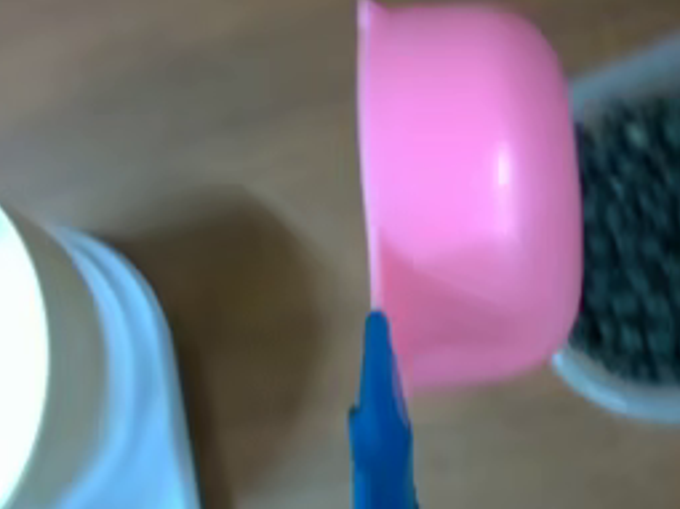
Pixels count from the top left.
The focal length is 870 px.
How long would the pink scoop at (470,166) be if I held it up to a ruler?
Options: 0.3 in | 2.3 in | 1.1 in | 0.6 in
2.3 in
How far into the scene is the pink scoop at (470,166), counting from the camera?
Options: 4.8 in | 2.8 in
4.8 in
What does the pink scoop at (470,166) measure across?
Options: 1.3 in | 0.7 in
1.3 in
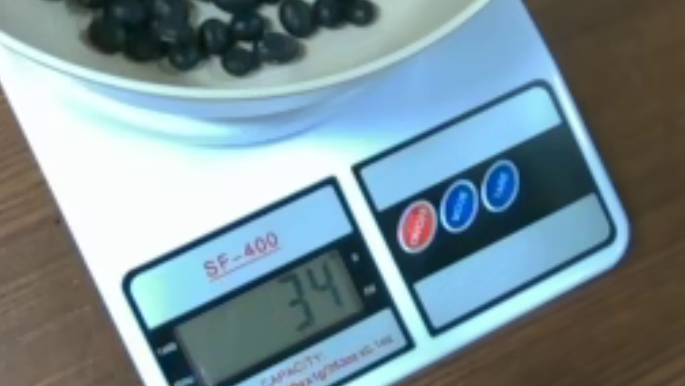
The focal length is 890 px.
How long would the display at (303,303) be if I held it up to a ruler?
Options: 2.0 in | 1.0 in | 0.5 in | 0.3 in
2.0 in
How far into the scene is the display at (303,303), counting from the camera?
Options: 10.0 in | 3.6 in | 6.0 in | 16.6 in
10.0 in
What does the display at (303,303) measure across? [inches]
0.8 in
